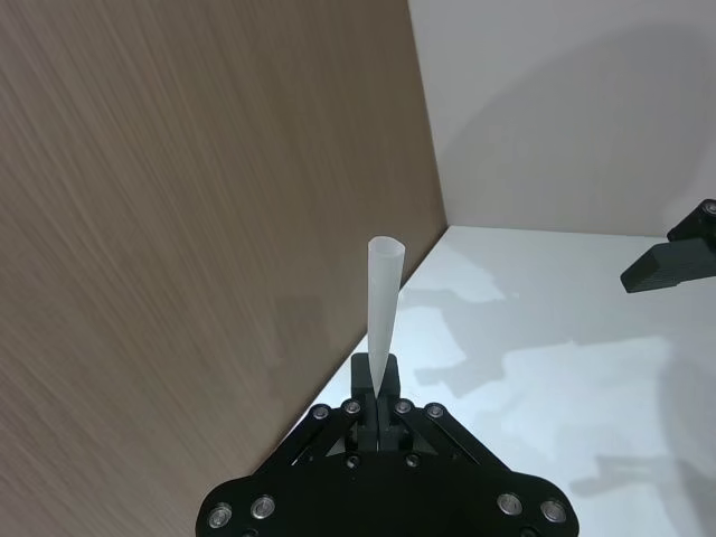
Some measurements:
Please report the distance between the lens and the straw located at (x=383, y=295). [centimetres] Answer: 13.7 centimetres
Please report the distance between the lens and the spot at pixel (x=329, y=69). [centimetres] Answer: 45.8 centimetres
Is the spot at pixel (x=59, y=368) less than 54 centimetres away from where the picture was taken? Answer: yes
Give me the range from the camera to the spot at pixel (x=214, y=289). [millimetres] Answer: 373 millimetres
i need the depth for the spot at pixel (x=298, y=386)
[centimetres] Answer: 47.9 centimetres
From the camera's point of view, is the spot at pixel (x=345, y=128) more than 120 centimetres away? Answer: no
